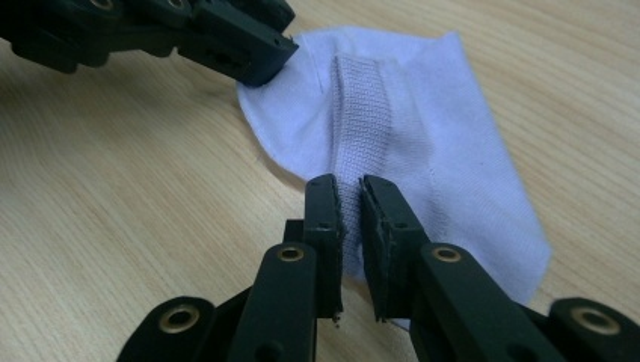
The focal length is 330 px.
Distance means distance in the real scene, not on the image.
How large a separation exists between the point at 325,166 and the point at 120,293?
3.18 inches

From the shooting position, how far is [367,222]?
0.086 m

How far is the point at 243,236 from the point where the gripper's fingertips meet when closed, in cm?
3.8

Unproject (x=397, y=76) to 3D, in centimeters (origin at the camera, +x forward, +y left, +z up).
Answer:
(10.0, -2.4, 3.2)

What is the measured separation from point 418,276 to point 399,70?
0.065m

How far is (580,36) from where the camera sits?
146 mm

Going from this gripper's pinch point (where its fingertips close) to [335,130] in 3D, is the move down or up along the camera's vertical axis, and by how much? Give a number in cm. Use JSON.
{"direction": "up", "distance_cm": 2.2}

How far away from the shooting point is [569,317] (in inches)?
2.11

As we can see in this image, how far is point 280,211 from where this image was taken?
118 mm

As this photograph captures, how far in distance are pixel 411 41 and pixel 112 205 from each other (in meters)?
0.134

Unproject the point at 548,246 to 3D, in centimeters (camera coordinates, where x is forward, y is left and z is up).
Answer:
(10.3, -7.3, -2.1)

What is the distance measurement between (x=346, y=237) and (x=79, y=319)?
0.302 ft

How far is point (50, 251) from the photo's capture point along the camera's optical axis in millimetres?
116

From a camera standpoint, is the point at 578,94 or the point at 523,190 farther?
the point at 578,94

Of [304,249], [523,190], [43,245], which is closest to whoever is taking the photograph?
[304,249]

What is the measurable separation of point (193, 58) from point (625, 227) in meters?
0.153

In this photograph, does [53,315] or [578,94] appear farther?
[578,94]

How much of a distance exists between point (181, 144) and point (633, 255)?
0.165m

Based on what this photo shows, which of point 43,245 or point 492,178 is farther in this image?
point 43,245

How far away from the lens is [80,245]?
11.6cm

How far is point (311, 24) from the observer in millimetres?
156

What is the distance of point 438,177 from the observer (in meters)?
0.096

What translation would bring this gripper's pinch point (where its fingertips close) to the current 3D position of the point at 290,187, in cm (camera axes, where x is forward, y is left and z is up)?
(0.2, 1.9, 0.4)

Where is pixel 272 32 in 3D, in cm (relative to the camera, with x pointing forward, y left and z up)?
(10.5, 1.5, 4.8)

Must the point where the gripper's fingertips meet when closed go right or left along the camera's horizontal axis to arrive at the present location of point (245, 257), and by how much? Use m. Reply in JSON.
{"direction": "left", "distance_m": 0.034}

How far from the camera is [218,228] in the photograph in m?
0.117

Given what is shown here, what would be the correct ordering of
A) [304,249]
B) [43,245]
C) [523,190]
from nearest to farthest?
1. [304,249]
2. [523,190]
3. [43,245]
